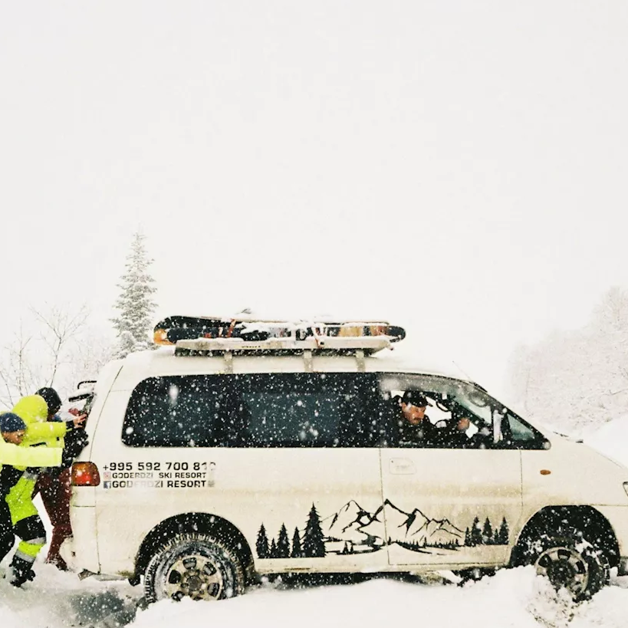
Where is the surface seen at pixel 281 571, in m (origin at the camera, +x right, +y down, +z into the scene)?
(-0.26, 2.10, 5.30)

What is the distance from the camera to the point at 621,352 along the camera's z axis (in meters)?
46.7

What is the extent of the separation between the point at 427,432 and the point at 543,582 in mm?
1506

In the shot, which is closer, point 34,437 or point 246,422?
point 246,422

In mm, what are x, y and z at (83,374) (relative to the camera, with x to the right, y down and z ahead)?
(-12370, 3287, 36047)

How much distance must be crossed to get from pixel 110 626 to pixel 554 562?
151 inches

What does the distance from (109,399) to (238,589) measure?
187 centimetres

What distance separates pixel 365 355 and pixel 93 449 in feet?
7.87

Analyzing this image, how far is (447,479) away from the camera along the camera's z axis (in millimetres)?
5392

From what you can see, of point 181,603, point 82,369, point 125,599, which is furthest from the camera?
point 82,369

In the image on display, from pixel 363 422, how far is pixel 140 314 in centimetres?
2863

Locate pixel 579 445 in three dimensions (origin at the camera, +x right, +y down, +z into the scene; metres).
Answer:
(2.25, 1.11, 5.57)

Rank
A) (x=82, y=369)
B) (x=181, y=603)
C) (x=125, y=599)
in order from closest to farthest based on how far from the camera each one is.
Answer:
1. (x=181, y=603)
2. (x=125, y=599)
3. (x=82, y=369)

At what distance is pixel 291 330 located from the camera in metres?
5.80

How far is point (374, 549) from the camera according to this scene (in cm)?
531

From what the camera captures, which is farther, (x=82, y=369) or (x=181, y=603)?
(x=82, y=369)

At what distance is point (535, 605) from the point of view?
16.3 ft

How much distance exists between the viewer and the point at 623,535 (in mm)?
5401

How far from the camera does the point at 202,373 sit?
5639 mm

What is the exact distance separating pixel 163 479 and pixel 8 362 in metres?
25.0

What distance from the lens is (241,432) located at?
5.47m

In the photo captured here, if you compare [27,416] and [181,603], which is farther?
[27,416]

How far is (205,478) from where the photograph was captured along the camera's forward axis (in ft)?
17.4
